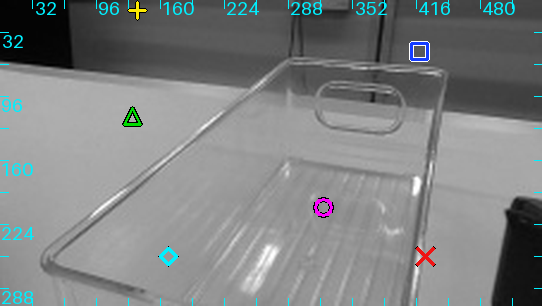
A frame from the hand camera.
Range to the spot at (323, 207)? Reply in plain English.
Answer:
The camera is separated from the spot at (323, 207) by 323 mm.
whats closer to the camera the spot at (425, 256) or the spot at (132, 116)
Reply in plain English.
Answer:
For the spot at (425, 256) versus the spot at (132, 116), closer to the camera is the spot at (425, 256).
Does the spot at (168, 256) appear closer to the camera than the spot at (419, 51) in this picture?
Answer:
yes
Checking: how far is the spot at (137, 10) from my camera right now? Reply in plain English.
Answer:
Looking through the camera, the spot at (137, 10) is about 1702 mm away.
